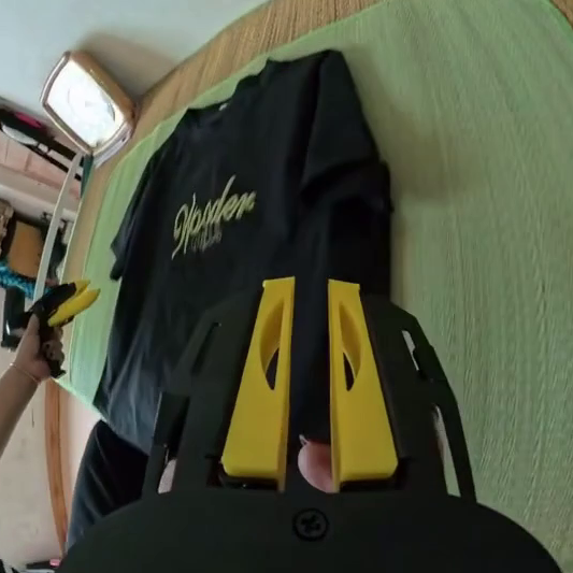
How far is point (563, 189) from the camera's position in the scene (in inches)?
6.87

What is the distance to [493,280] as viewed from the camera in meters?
0.20

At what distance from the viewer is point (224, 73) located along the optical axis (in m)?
0.56

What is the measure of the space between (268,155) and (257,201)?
7.1 centimetres

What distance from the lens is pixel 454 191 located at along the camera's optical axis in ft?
0.77

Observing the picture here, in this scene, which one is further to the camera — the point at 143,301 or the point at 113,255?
the point at 113,255

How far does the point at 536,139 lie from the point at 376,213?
0.17 meters

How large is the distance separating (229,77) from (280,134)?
29.1 centimetres

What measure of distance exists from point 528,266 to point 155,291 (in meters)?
0.51

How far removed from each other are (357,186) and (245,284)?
17.0 cm

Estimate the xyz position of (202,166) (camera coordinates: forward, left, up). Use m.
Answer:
(0.491, 0.148, 0.208)

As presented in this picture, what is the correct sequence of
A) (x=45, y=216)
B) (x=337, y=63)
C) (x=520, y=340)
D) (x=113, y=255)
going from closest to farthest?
1. (x=520, y=340)
2. (x=337, y=63)
3. (x=113, y=255)
4. (x=45, y=216)

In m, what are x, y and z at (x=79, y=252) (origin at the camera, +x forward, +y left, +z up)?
(0.877, 0.695, 0.116)

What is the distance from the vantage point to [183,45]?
2.274 feet

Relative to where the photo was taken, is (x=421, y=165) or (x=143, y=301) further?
(x=143, y=301)

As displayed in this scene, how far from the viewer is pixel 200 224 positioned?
45.1 cm

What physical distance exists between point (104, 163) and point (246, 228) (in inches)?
35.98

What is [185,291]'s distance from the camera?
434mm

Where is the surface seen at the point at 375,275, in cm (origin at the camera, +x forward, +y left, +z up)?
(26.1, -8.0, 1.0)

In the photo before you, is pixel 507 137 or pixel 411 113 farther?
pixel 411 113

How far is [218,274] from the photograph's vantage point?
1.295ft

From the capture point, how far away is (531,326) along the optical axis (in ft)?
0.58

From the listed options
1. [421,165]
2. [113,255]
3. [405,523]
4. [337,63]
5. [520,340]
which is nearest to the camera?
[405,523]
